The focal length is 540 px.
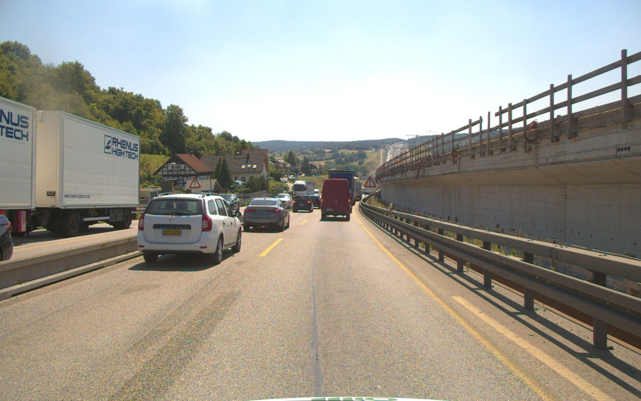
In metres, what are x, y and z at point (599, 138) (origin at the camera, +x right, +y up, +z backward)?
(7.15, 1.52, -13.78)

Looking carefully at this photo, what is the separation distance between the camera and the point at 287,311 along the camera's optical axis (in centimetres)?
724

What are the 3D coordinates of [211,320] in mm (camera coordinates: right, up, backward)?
(-1323, -1393, -6570)

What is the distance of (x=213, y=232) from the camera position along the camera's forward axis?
11.5 meters

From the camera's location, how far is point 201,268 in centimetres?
1140

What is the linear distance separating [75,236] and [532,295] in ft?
55.7

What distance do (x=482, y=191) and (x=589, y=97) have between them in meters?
13.4

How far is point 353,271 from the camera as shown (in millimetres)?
11192

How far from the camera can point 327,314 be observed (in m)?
7.15

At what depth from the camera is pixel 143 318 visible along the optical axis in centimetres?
675

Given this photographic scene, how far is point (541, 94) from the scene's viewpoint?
1695 centimetres

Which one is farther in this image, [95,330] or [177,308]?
[177,308]

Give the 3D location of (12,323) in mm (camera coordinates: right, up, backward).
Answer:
(-3624, -1382, -6396)

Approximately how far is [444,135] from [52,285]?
24.9m

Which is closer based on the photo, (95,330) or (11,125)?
(95,330)

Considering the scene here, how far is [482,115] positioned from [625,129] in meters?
10.9

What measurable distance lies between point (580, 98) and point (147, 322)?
41.6 feet

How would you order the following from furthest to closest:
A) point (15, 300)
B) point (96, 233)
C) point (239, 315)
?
point (96, 233)
point (15, 300)
point (239, 315)

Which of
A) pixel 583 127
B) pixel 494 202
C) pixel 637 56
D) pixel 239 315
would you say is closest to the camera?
pixel 239 315

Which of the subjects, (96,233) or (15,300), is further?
(96,233)

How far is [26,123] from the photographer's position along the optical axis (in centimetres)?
1589

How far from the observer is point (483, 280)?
33.6 feet

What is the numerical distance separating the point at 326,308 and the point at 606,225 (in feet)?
37.5
